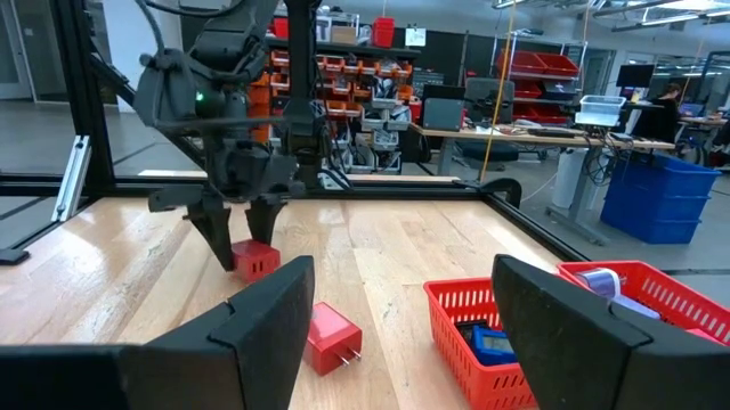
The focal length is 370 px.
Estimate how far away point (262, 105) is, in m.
2.464
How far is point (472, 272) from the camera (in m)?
0.491
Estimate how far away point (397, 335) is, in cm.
36.3
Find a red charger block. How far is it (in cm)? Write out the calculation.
Position in the image: (333, 347)
Edges: (328, 373), (339, 315)
Size in the image = sqrt((339 - 328)^2 + (373 - 315)^2) = 59 px
Physical size ≈ 5.0 cm
Distance = focal length * physical size / size in the image = 370 * 5.0 / 59 = 31.4 cm
